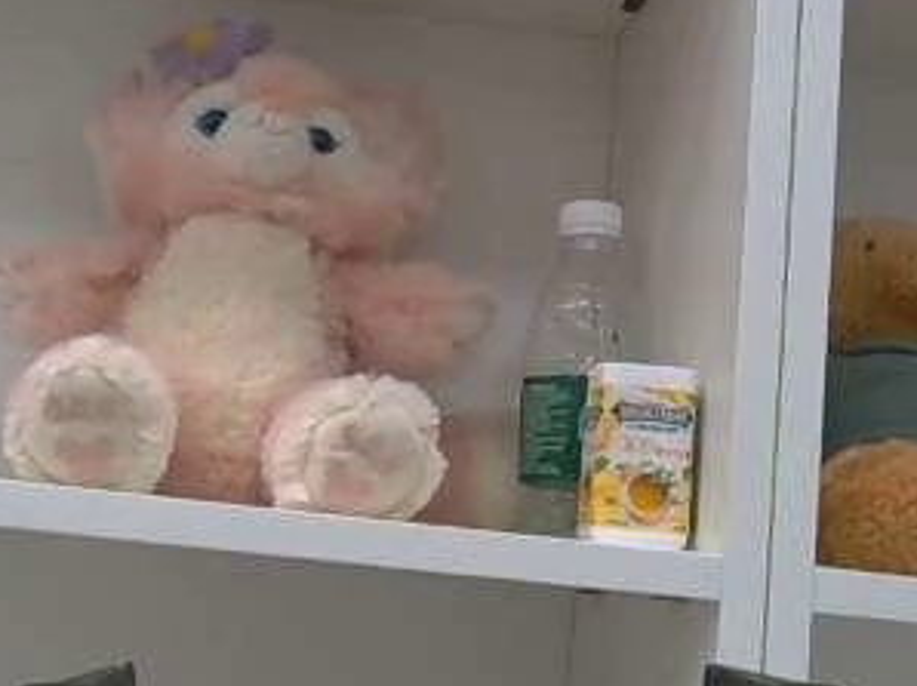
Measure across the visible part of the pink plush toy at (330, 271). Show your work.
Real size ≈ 20.2 cm
Edges: (74, 245), (478, 287)
Size in pixels = √((478 - 74)² + (287 - 245)²) = 406 px
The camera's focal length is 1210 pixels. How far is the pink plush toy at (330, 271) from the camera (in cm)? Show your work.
Depth = focal length · real size / size in pixels = 1210 · 20.2 / 406 = 60.2 cm
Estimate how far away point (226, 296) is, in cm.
57.3
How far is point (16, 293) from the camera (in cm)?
57.9
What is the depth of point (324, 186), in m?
0.610
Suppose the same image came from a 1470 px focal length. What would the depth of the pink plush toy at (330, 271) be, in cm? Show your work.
Depth = focal length · real size / size in pixels = 1470 · 20.2 / 406 = 73.1 cm
